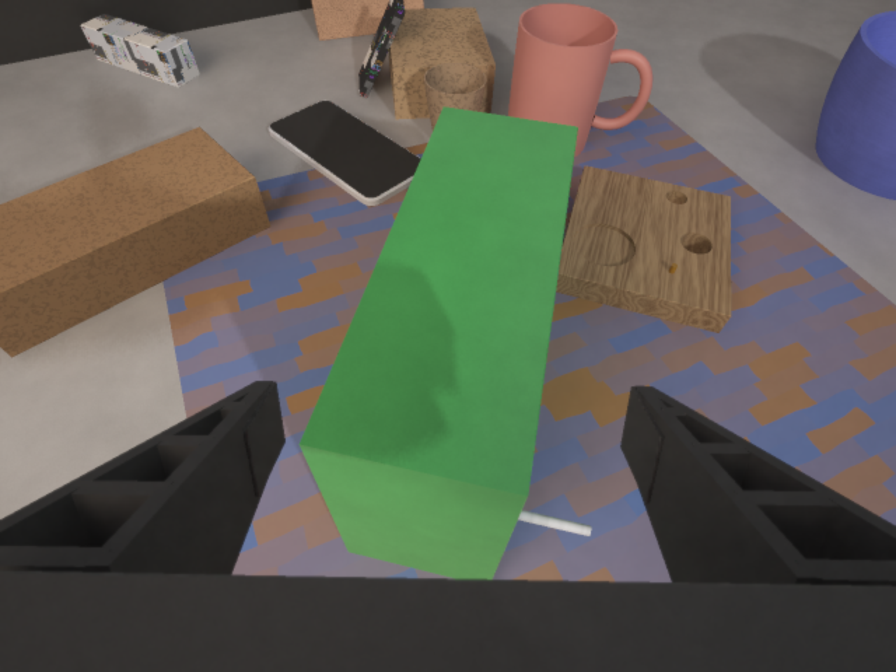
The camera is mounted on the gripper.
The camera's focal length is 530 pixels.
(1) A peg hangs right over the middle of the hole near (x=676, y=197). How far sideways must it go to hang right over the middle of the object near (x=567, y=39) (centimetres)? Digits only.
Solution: 14
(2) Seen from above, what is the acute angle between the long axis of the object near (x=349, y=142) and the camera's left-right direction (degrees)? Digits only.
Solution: 45
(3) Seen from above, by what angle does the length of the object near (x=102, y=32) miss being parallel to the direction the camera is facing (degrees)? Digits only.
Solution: 65
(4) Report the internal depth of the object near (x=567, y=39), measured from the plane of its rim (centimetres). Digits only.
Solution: 10
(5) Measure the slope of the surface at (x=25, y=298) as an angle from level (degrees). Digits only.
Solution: 90
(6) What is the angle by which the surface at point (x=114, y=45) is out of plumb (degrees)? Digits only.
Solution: 0
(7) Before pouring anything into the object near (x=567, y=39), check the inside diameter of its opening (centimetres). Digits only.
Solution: 8
